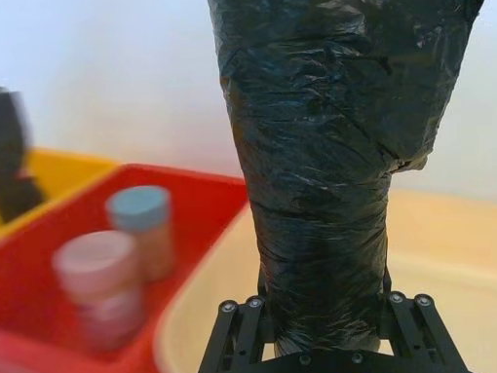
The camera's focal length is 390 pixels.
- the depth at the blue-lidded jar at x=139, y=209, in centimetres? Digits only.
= 33.6
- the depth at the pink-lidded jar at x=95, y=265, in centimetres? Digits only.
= 27.0
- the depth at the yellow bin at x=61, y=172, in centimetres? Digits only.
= 46.7
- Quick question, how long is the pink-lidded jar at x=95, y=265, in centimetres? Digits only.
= 9.0
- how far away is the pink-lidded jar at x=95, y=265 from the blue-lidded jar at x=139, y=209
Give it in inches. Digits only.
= 2.9
